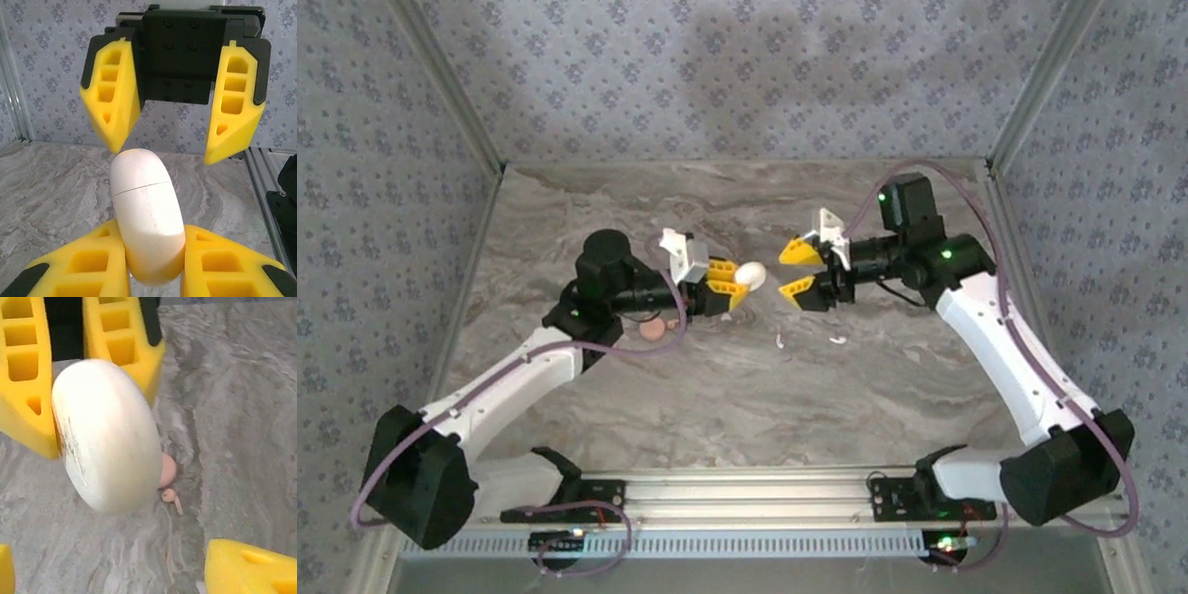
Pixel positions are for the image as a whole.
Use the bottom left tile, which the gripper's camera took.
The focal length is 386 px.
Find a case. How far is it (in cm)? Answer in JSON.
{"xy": [106, 435], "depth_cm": 10.0}
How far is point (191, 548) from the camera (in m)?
0.410
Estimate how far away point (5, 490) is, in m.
0.460
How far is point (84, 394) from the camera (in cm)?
10.4
